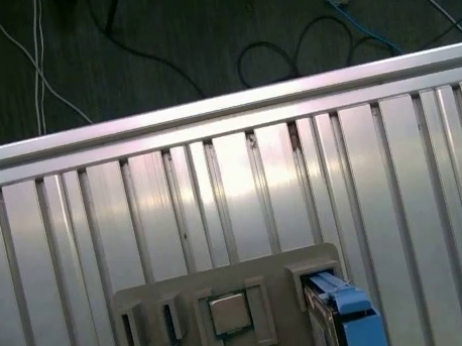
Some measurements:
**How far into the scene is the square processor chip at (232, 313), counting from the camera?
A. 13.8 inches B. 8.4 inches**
A.

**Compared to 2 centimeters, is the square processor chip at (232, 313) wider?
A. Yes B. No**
A.

